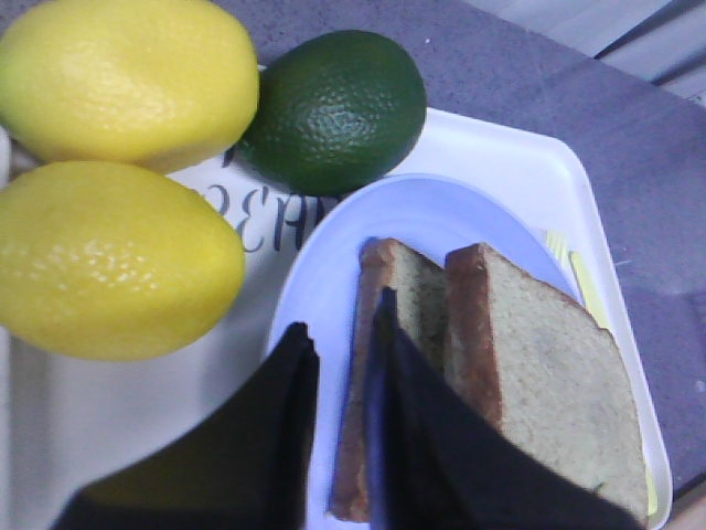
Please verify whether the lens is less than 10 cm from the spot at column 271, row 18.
No.
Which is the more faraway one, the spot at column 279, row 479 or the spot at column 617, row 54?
spot at column 617, row 54
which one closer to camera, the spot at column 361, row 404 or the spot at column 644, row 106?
spot at column 361, row 404
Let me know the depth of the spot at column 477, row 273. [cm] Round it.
22
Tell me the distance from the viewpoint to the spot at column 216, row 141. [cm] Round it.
18
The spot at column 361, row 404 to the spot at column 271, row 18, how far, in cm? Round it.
18
